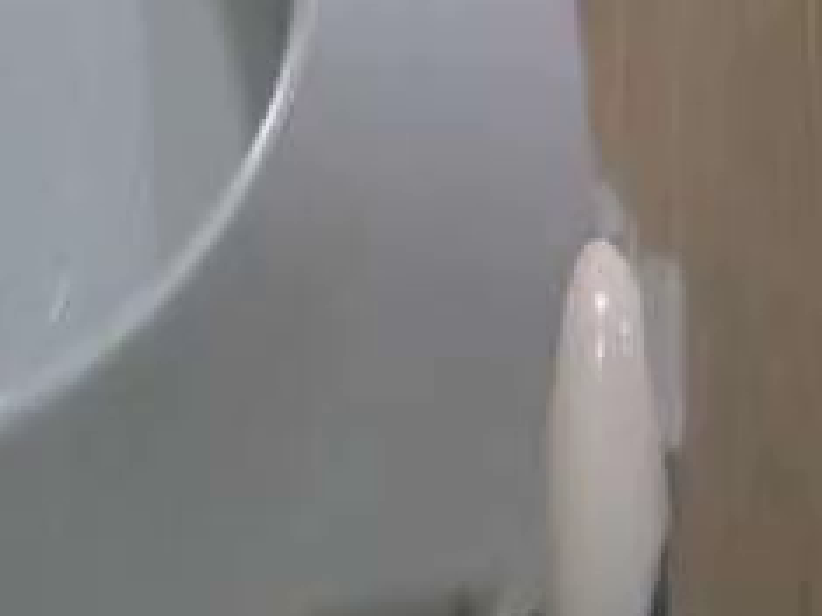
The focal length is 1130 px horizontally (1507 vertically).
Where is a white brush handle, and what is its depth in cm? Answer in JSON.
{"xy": [603, 439], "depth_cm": 19.2}
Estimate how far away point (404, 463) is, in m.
0.271
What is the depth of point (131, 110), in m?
0.326
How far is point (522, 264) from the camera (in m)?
0.296
